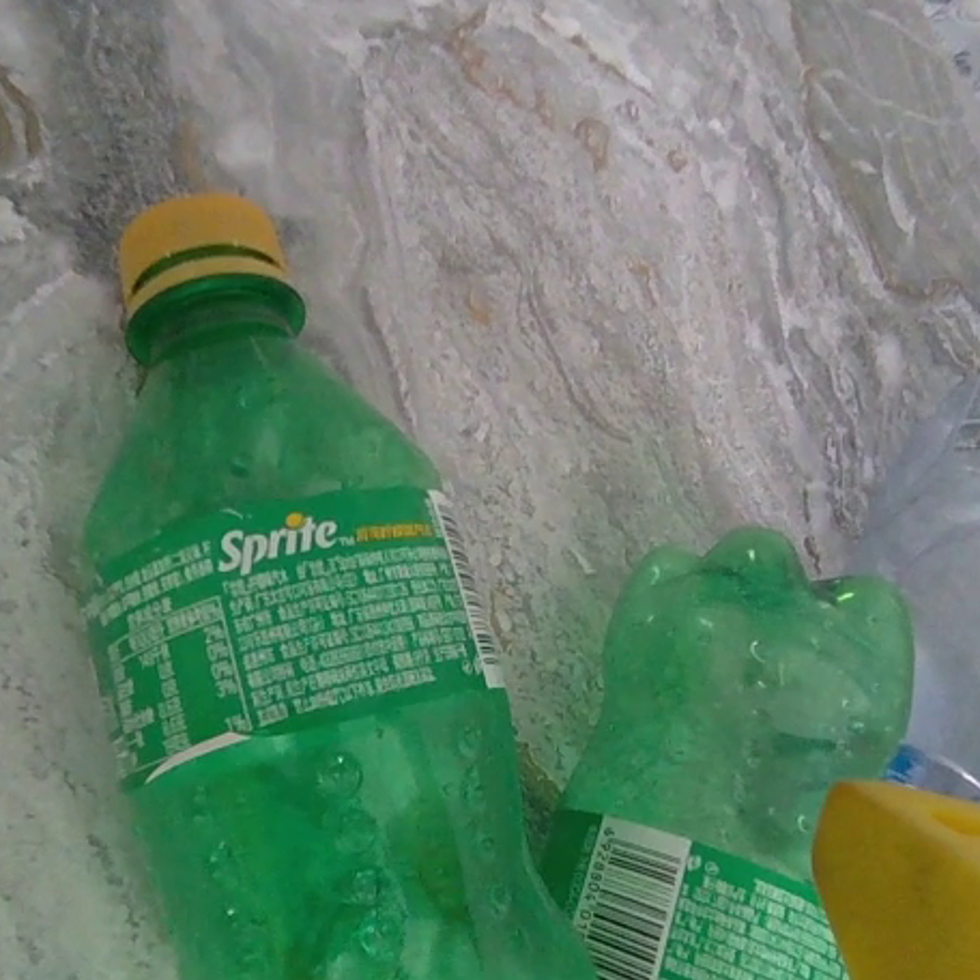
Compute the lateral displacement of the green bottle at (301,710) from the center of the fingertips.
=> left 1.1 centimetres
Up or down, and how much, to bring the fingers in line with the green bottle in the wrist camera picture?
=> up 0.5 centimetres
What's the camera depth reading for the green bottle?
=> roughly 10.5 centimetres
